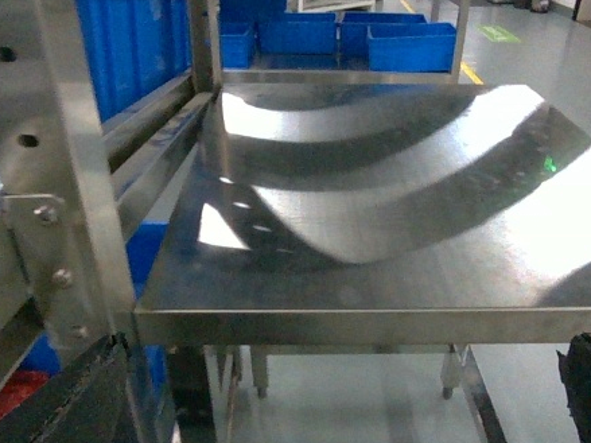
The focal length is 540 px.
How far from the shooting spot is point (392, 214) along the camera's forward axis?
566mm

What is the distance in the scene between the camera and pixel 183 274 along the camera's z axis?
0.47m

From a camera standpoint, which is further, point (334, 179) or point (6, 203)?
point (334, 179)

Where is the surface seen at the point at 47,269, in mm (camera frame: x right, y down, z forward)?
(-161, 32, 350)

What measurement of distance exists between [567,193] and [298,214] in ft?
0.99

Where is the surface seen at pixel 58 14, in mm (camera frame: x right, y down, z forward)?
(-132, -116, 301)

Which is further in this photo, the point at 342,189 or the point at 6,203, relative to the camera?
the point at 342,189

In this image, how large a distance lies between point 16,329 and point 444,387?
4.049ft

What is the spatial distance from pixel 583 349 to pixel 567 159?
2.193 ft

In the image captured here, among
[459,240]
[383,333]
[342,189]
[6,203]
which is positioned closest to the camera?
[6,203]

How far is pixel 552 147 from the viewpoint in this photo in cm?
71.8

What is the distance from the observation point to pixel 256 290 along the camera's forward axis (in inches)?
17.75

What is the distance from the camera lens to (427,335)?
1.384ft

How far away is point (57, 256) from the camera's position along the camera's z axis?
34.8 centimetres

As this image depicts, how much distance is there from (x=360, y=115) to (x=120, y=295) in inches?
21.35

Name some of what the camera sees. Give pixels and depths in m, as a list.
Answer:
- steel table (431, 216): 0.561 m

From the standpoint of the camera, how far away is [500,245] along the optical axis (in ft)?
1.67

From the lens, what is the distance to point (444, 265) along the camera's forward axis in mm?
482
